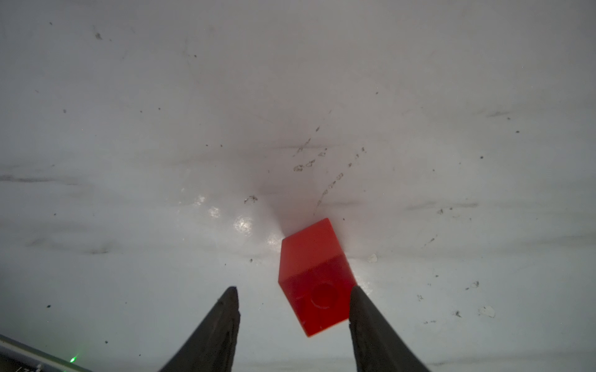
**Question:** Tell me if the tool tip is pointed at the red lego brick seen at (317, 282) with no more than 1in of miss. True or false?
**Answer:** true

